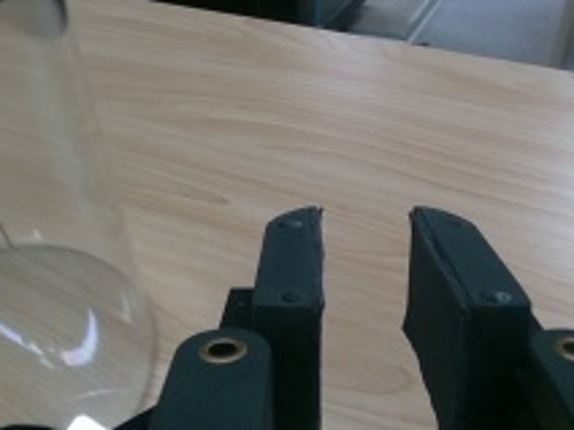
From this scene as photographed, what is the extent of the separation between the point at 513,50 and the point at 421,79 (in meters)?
1.467

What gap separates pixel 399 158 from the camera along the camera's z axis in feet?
1.018

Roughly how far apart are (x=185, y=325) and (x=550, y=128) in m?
0.223

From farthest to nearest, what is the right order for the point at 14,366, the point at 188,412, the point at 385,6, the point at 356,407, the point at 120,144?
1. the point at 385,6
2. the point at 120,144
3. the point at 14,366
4. the point at 356,407
5. the point at 188,412

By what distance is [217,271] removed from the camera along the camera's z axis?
26.2cm

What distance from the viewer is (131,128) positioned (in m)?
0.351

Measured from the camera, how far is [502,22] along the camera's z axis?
178.3cm

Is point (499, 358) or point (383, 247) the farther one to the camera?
point (383, 247)

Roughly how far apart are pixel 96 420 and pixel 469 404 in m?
0.175

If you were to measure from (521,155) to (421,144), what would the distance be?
0.172 ft

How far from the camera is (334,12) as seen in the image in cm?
165.0

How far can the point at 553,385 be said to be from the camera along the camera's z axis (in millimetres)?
62

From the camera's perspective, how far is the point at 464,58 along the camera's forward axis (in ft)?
1.253

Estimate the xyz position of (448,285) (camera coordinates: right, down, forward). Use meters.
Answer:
(0.022, 0.009, 0.077)

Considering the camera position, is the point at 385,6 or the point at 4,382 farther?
the point at 385,6

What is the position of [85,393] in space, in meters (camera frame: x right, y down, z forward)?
(-0.075, 0.067, 0.223)

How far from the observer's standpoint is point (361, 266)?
0.846 feet

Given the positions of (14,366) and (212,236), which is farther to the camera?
(212,236)

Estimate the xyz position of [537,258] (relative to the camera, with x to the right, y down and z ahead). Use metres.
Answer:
(0.110, 0.019, 0.251)

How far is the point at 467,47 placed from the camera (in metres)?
1.691

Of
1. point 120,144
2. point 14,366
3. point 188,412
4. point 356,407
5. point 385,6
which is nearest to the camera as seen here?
point 188,412

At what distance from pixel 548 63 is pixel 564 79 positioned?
1.386 meters

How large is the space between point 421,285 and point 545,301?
0.553ft
